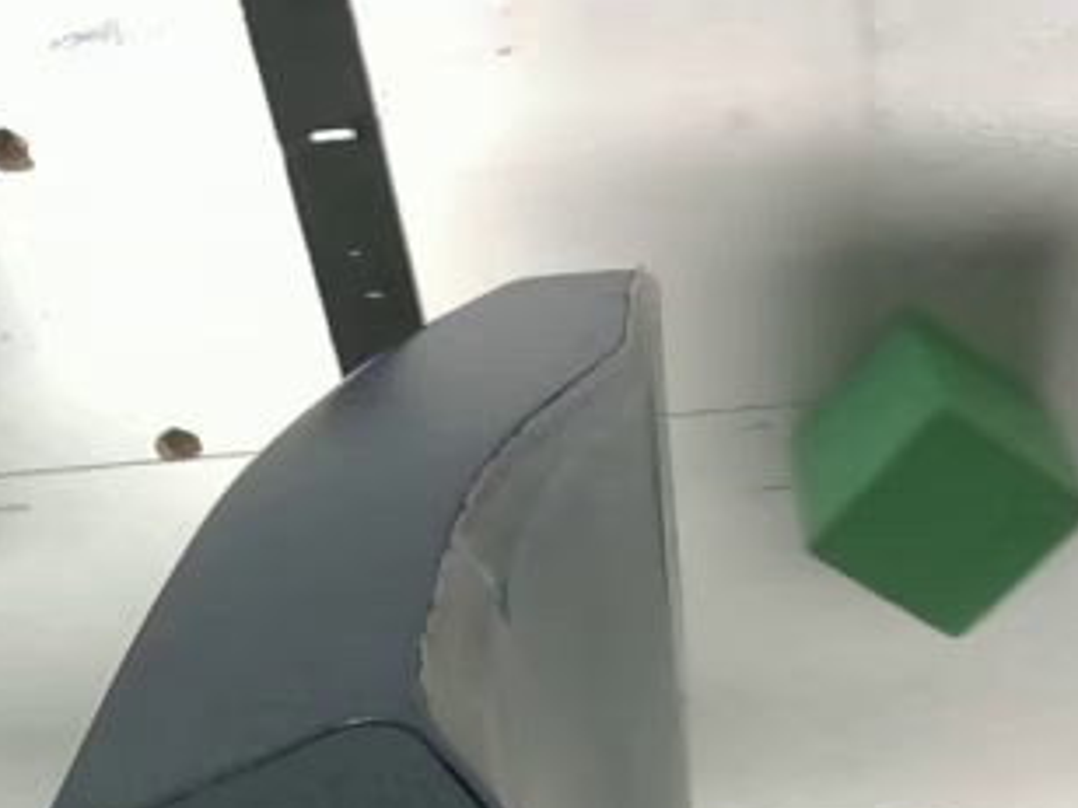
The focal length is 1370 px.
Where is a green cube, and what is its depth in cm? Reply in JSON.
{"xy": [943, 487], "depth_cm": 25.0}
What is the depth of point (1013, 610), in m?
0.317
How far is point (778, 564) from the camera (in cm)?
31.0
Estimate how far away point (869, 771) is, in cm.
34.4
